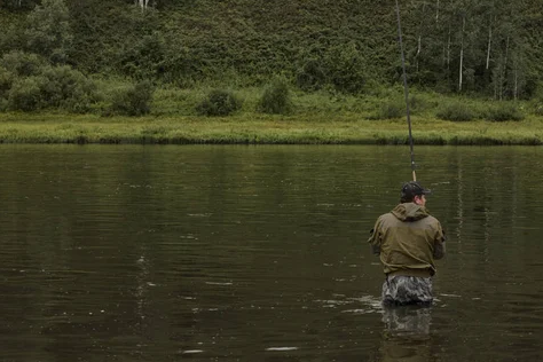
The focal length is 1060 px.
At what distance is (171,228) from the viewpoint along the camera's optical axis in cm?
2874

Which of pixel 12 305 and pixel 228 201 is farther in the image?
pixel 228 201

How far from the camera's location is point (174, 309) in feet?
56.2

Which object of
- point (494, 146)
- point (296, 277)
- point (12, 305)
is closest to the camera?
point (12, 305)

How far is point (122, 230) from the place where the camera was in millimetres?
28217

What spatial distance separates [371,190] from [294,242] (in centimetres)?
1425

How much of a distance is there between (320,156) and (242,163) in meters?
7.75

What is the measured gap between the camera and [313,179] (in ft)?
149

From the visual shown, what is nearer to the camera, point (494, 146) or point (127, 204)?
point (127, 204)

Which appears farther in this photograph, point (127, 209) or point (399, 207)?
point (127, 209)

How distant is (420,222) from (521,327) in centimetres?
218

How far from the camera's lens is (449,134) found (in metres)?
73.8

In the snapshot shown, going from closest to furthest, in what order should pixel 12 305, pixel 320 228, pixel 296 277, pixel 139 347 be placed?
pixel 139 347 < pixel 12 305 < pixel 296 277 < pixel 320 228

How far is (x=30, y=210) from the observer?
3294cm

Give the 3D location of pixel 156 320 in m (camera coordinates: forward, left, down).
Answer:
(16.28, 1.77, 2.14)

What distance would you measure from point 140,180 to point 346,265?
22875mm

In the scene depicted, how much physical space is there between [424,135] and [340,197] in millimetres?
36741

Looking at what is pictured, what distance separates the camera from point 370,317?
651 inches

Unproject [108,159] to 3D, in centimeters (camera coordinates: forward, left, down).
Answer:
(5597, 862, -112)

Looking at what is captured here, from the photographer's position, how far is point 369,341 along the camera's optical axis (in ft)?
48.6

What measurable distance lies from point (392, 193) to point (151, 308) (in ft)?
74.1

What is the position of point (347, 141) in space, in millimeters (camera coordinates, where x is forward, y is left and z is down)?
(73345, -5288, -2743)

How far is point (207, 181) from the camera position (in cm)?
4420
